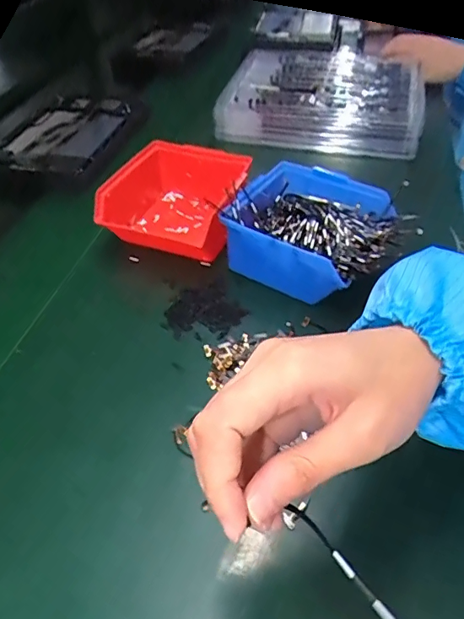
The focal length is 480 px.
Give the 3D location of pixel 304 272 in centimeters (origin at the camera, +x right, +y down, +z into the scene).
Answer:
(6.3, -3.2, 42.3)

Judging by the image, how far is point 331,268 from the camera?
398mm

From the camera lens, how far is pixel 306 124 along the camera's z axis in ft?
2.169

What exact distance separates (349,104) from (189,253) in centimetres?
36.5

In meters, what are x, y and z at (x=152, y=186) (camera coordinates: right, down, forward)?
(-0.094, -0.145, 0.569)

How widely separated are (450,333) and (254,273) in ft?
0.883

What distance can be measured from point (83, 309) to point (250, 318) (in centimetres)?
16.4

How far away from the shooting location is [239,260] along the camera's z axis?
0.466 metres

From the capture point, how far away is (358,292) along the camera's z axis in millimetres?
398

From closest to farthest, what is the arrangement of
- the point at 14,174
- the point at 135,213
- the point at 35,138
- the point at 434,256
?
1. the point at 434,256
2. the point at 135,213
3. the point at 14,174
4. the point at 35,138

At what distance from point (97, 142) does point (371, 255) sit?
0.423 metres

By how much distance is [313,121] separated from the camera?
2.148ft

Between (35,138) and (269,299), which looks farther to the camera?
(35,138)

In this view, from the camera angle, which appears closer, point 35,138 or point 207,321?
point 207,321

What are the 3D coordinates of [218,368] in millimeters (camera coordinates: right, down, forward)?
(-11, 48, 394)

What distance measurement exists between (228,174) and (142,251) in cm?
13.0

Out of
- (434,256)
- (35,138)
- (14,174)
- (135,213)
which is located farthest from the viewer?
(35,138)

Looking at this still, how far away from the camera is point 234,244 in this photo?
0.454 meters

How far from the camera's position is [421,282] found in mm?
235

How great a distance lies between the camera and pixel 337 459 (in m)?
0.183

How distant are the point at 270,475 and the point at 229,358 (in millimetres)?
212

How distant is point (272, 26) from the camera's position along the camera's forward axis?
943 millimetres

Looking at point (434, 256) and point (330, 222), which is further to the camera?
point (330, 222)
